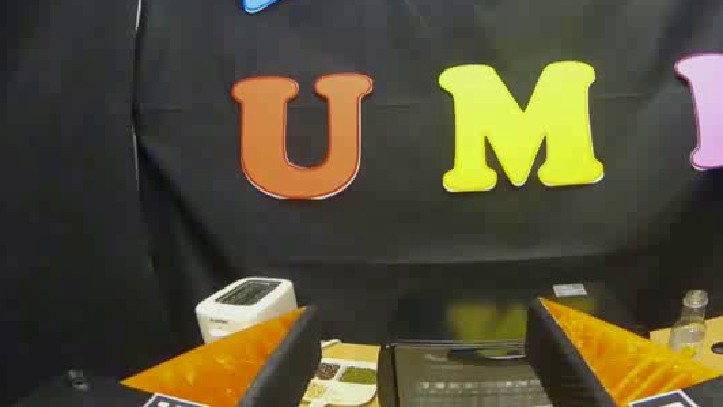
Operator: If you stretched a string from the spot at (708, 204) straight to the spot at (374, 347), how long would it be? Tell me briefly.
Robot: Just about 807 mm.
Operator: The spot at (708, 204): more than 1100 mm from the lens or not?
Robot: no
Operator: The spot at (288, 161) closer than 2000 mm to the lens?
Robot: yes
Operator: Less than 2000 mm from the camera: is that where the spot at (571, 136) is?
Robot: yes
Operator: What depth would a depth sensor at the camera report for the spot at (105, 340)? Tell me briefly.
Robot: Maybe 837 mm.
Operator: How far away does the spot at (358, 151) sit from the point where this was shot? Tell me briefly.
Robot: Maybe 916 mm.
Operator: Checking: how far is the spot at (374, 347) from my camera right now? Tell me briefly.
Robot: Roughly 892 mm.
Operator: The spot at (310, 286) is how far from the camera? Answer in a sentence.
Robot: The camera is 964 mm from the spot at (310, 286).
